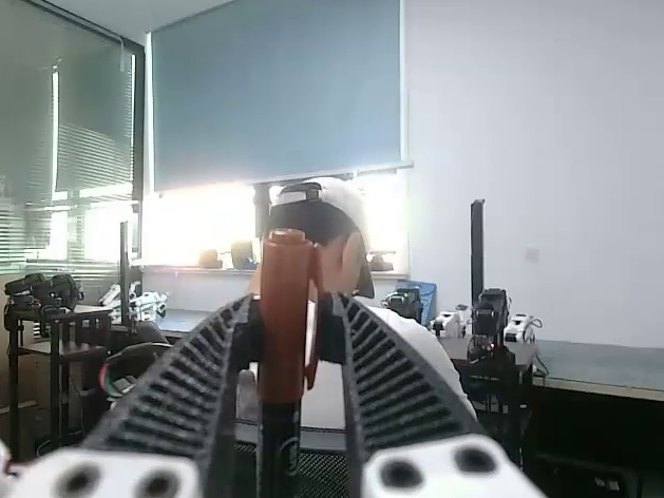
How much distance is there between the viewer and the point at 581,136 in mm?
1711

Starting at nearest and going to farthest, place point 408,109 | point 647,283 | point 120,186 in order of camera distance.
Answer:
point 647,283 → point 408,109 → point 120,186

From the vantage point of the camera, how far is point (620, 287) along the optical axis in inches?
64.63

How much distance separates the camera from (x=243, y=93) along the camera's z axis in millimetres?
2492

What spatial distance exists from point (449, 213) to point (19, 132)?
2096mm

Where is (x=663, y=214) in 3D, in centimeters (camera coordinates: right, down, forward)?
(108.6, -11.3, 158.1)

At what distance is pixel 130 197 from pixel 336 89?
136.2 centimetres

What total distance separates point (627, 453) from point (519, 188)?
0.935 metres

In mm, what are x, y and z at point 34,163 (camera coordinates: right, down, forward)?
(-1491, -431, 2393)

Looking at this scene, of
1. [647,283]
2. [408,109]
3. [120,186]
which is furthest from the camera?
[120,186]

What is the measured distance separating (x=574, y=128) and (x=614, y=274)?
0.534m

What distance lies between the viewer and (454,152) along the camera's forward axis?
1.936m

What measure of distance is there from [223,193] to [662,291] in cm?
195.5

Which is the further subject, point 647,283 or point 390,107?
point 390,107

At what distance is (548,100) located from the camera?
1766 mm

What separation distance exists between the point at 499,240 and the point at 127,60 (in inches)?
91.71

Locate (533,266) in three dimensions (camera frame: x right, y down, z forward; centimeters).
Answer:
(74.3, 6.4, 177.9)

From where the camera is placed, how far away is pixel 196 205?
2.615m

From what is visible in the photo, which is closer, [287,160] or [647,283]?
[647,283]

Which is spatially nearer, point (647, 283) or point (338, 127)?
point (647, 283)

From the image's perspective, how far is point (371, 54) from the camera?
6.958ft

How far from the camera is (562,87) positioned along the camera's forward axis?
174.4cm

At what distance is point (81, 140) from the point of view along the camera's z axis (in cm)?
257.8
